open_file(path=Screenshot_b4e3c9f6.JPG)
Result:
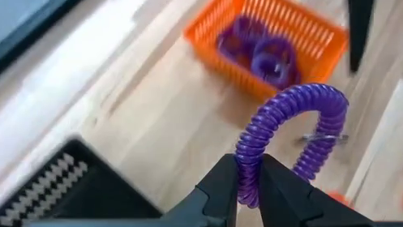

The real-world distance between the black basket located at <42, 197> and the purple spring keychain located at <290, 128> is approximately 26.4cm.
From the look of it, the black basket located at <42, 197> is 25.7cm from the camera.
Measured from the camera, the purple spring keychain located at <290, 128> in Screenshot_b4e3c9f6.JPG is 29.9cm away.
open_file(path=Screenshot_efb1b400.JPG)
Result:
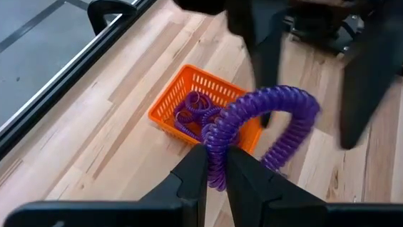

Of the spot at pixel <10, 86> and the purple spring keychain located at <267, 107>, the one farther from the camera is the spot at pixel <10, 86>.
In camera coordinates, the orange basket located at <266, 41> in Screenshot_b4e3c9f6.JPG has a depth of 29.8cm.
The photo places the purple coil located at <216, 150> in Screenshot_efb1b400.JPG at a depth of 9.6cm.
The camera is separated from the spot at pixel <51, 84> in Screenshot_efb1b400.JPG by 38.8cm.
